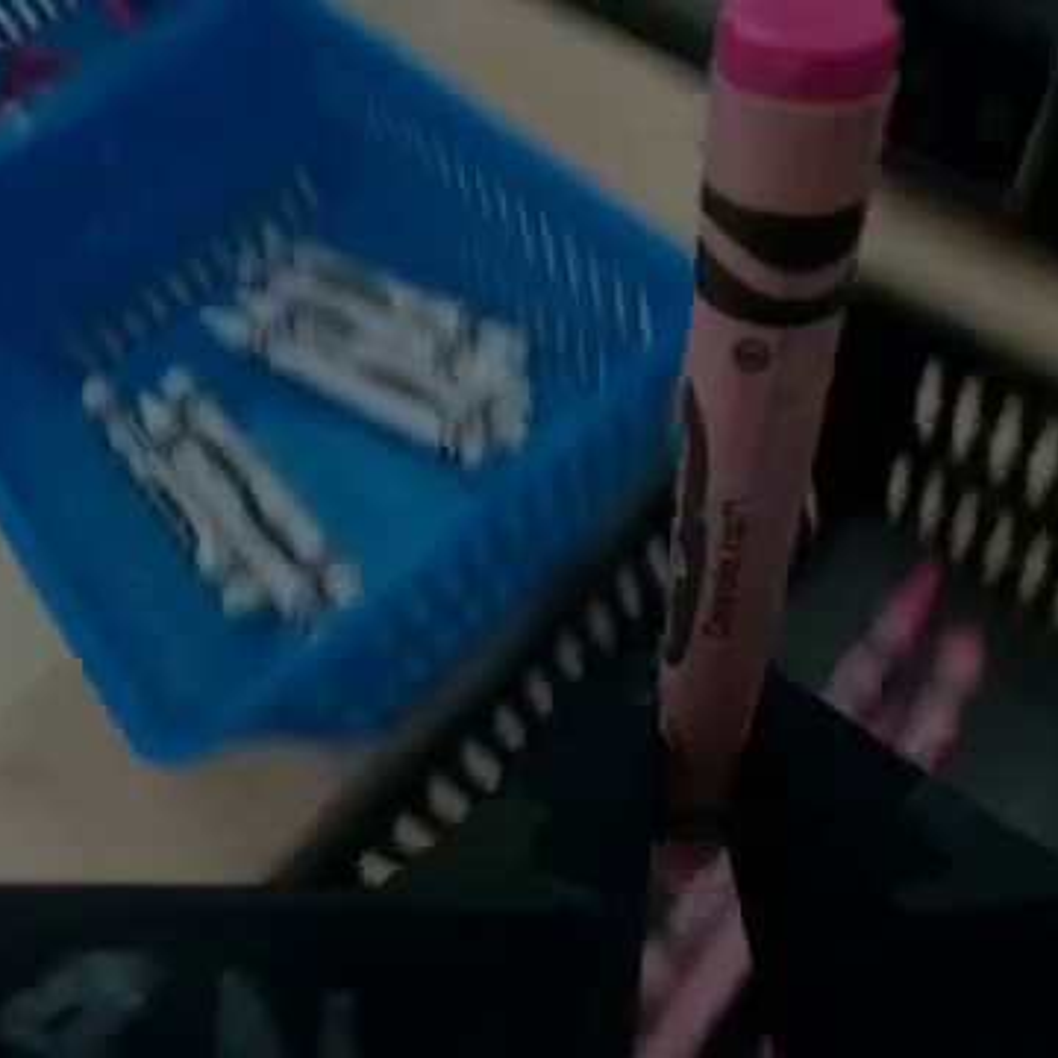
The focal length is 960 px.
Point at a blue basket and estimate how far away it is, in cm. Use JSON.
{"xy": [42, 251], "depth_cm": 21.6}
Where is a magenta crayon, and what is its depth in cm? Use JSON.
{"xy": [806, 60], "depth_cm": 4.5}
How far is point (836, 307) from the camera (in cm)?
5.5
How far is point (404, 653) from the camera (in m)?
0.162
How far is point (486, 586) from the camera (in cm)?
16.6
